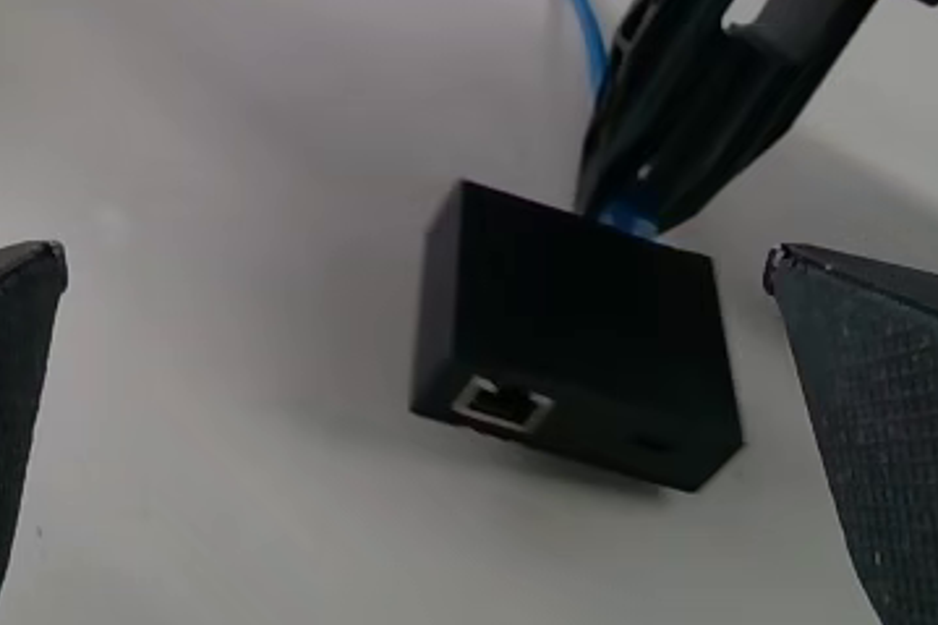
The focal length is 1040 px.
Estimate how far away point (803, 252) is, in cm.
9.9
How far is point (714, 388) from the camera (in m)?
0.181
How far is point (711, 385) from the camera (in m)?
0.182
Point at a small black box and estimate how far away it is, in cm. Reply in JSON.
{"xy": [570, 336], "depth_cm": 18.2}
